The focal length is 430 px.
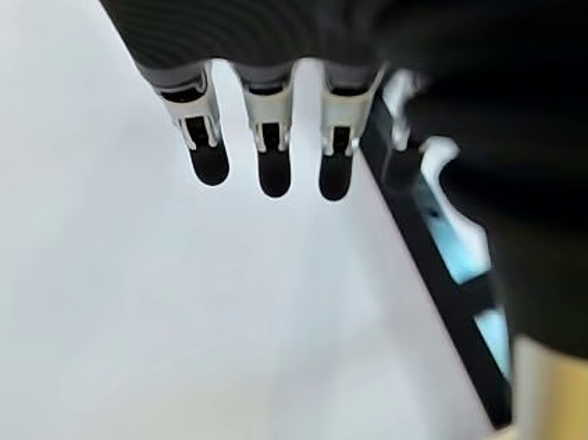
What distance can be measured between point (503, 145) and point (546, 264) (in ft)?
0.054

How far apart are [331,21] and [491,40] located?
27mm

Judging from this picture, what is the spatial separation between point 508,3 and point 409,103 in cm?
1.7

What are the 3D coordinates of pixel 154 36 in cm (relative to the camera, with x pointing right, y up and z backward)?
(-2.4, 3.2, -8.2)

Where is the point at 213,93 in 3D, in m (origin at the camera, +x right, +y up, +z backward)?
(-0.023, 0.037, -0.134)

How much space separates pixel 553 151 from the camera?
4.4 cm

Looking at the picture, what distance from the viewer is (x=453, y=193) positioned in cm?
6.1

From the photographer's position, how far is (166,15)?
76 mm

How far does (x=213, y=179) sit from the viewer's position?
0.178 meters

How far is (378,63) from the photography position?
0.071 m

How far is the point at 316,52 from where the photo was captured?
7.7 centimetres

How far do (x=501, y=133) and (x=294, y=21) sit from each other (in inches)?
1.54

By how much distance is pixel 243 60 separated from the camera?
0.083 metres

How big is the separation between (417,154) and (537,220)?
0.108 meters

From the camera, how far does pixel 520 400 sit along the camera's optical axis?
0.166 feet

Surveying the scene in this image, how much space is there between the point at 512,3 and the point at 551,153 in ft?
0.051

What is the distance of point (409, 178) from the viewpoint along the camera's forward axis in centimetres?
16.9

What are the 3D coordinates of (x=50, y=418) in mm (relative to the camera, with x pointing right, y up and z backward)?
(-102, -85, -190)
